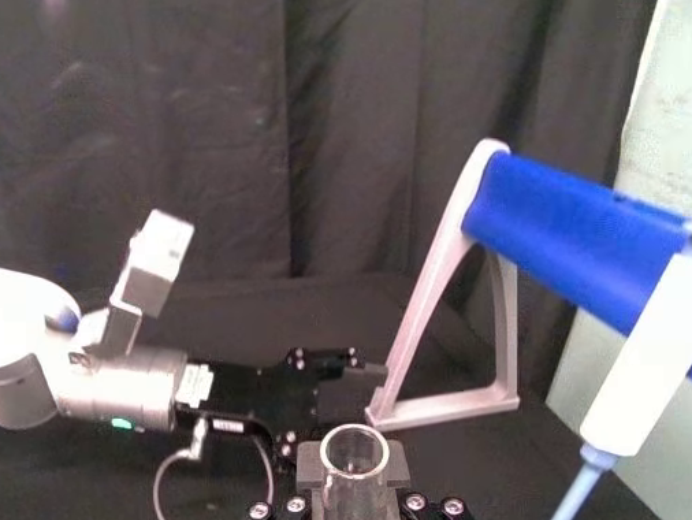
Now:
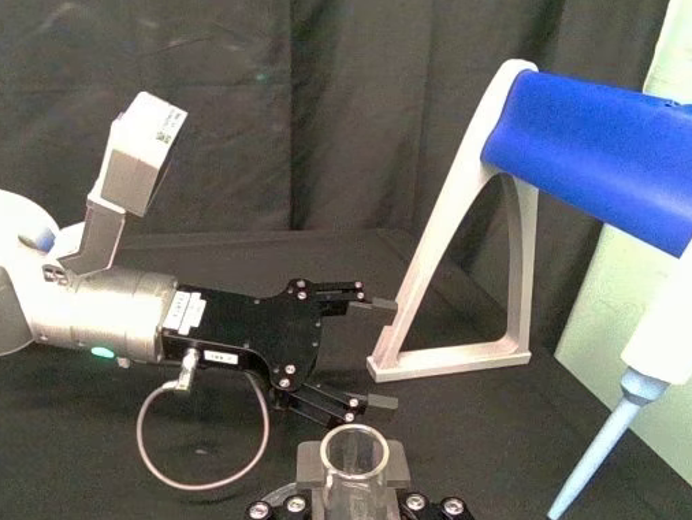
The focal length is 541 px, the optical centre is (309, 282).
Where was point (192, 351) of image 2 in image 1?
[202, 421]
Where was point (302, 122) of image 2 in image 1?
[300, 177]
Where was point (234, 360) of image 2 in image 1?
[240, 428]
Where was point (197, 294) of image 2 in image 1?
[205, 367]
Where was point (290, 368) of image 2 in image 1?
[291, 435]
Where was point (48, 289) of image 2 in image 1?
[73, 370]
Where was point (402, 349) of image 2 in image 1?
[398, 399]
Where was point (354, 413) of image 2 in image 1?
hidden
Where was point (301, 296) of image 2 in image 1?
[300, 365]
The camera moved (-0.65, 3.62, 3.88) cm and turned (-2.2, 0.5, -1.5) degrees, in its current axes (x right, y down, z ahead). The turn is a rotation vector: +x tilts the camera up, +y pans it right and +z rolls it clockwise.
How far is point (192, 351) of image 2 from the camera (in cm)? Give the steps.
Match in image 1: (202, 421)
Lens distortion: small
Corrected for the turn = (202, 421) rotated by (2.2, -0.5, 1.5) degrees = (195, 396)
Shift in y = 396 − 351 = 45 px
Pixels from centre = 396 − 282 = 114 px
Depth = (focal length × move down − pixels from centre × move ahead) ÷ shift = (541 × 3.62 − 114 × 3.88) ÷ 45 = (1958.42 − 442.32) ÷ 45 = 1516.1 ÷ 45 = 33.7 cm
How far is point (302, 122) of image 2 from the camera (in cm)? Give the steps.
Match in image 1: (300, 177)
Lens distortion: small
Corrected for the turn = (300, 177) rotated by (2.2, -0.5, 1.5) degrees = (298, 155)
Shift in y = 155 − 122 = 33 px
Pixels from centre = 155 − 282 = -127 px
Depth = (focal length × move down − pixels from centre × move ahead) ÷ shift = (541 × 3.62 − (-127) × 3.88) ÷ 33 = (1958.42 − (-492.76)) ÷ 33 = 2451.18 ÷ 33 = 74.3 cm
